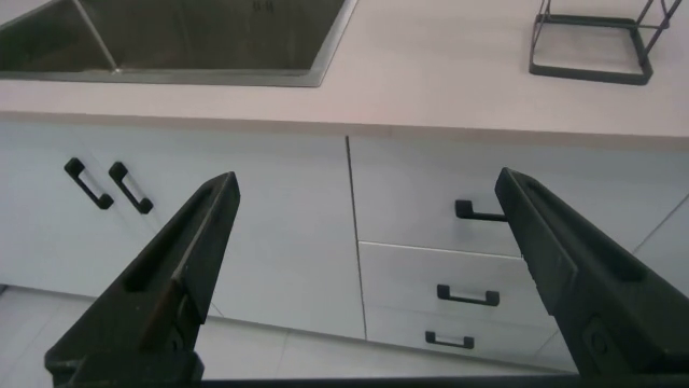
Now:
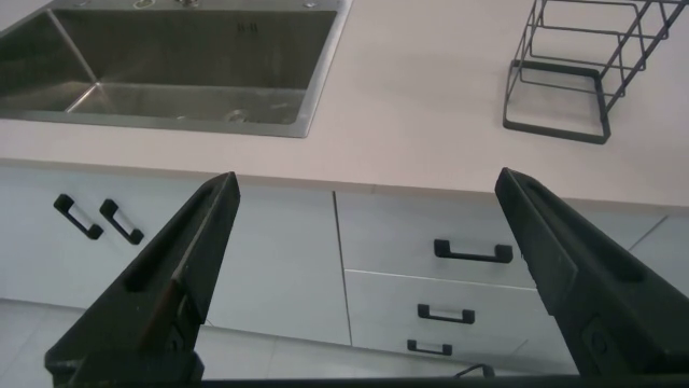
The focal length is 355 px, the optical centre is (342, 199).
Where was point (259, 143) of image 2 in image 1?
[271, 92]
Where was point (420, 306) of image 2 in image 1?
[440, 287]
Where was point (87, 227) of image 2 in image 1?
[98, 196]
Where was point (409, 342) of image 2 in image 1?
[427, 334]
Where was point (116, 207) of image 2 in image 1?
[126, 171]
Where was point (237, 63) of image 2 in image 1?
[252, 43]
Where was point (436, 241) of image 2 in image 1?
[457, 203]
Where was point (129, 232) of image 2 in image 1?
[139, 200]
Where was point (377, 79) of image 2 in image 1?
[393, 37]
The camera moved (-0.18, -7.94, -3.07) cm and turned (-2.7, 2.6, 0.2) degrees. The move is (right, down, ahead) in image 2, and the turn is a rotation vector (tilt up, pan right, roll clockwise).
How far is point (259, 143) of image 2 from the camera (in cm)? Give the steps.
In image 1: (271, 92)
Lens distortion: small
Without the rotation = (271, 92) rotated by (2.7, -2.6, -0.2) degrees = (252, 73)
Disparity in y = 73 - 143 = -70 px
Pixels from centre = 73 - 199 = -126 px
Depth = (focal length * move down - pixels from centre * move ahead) / disparity = (355 * (-7.94) - (-126) * (-3.07)) / (-70) = (-2818.7 - 386.82) / (-70) = -3205.52 / (-70) = 45.8 cm
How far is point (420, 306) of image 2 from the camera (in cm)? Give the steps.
In image 1: (440, 287)
Lens distortion: small
Without the rotation = (440, 287) rotated by (2.7, -2.6, -0.2) degrees = (422, 268)
Disparity in y = 268 - 306 = -38 px
Pixels from centre = 268 - 199 = 69 px
Depth = (focal length * move down - pixels from centre * move ahead) / disparity = (355 * (-7.94) - 69 * (-3.07)) / (-38) = (-2818.7 - (-211.83)) / (-38) = -2606.87 / (-38) = 68.6 cm
